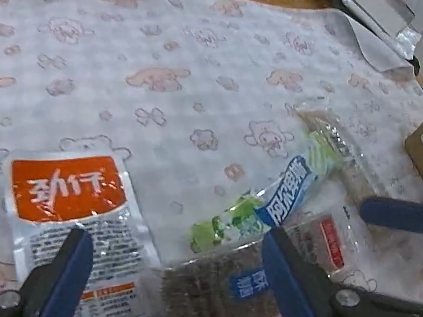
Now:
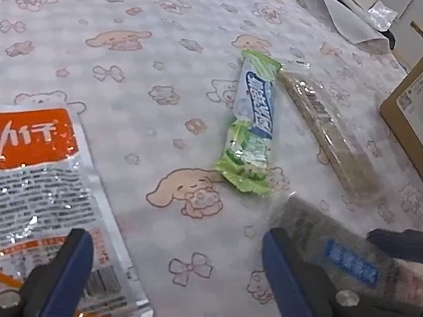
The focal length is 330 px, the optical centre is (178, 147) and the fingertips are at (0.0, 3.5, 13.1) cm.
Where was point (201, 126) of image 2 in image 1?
[240, 172]
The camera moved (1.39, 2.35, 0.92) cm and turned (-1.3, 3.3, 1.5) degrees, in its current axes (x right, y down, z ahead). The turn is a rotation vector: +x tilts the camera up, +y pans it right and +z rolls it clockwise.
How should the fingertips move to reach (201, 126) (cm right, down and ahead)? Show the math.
Same point in image 1: (240, 172)
Lens distortion: small
With the camera's turn undone = (240, 172) rotated by (1.3, -3.3, -1.5) degrees = (221, 163)
Shift in y = 163 - 126 = 37 px
Pixels from centre = 163 - 147 = 16 px
Depth = (focal length × move down - pixels from centre × move ahead) / shift = (330 × 2.35 - 16 × 0.92) / 37 = (775.5 - 14.72) / 37 = 760.78 / 37 = 20.6 cm
Right of the camera = (x - centre x) × depth / focal length = (201 - 178) × 20.6 / 330 = 1.4 cm
Down from the camera = (y - centre y) × depth / focal length = (126 - 147) × 20.6 / 330 = -1.3 cm
From the fingertips = (right, down, depth) - fingertips = (1.4, -1.3, 20.6) - (0.0, 3.5, 13.1) = (1.4, -4.8, 7.5) cm
Between the fingers? no
